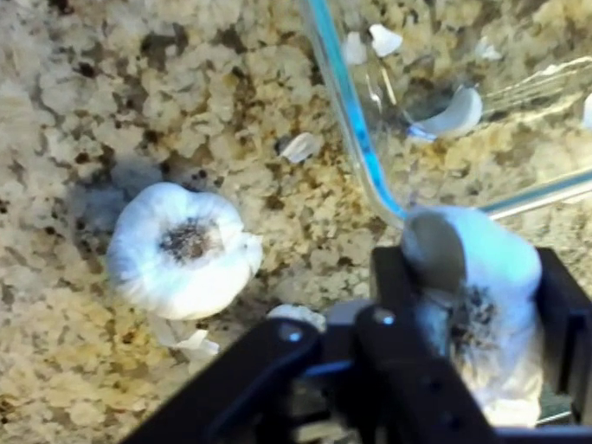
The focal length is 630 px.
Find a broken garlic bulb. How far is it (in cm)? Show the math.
Location: (184, 256)
Edge pixels: (114, 231), (251, 276)
Size in the image = √((251 - 114)² + (276 - 231)²) = 144 px
Real size ≈ 6.0 cm
Depth = focal length × real size / size in the image = 630 × 6.0 / 144 = 26.2 cm
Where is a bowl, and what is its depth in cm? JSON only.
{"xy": [553, 57], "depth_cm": 28.1}
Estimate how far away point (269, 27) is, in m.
0.269
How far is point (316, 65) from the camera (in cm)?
27.7
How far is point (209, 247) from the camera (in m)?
0.272
